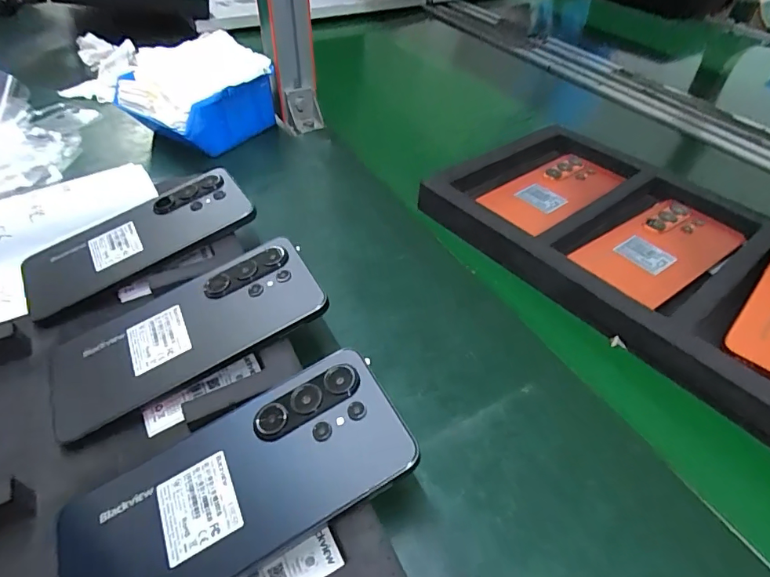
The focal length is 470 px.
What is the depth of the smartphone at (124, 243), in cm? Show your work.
Edge pixels: (25, 294), (240, 188)
Physical span parallel to the image plane ≈ 18.2 cm
Span in the image = √((240 − 25)² + (294 − 188)²) = 240 px
Depth = focal length × physical span / span in the image = 470 × 18.2 / 240 = 35.6 cm
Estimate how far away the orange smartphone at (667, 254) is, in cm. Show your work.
Edge pixels: (568, 257), (745, 239)
Physical span parallel to the image plane ≈ 15.1 cm
Span in the image = √((745 − 568)² + (257 − 239)²) = 178 px
Depth = focal length × physical span / span in the image = 470 × 15.1 / 178 = 39.9 cm
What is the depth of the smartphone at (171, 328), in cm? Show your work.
Edge pixels: (51, 405), (312, 275)
Physical span parallel to the image plane ≈ 18.4 cm
Span in the image = √((312 − 51)² + (405 − 275)²) = 292 px
Depth = focal length × physical span / span in the image = 470 × 18.4 / 292 = 29.6 cm
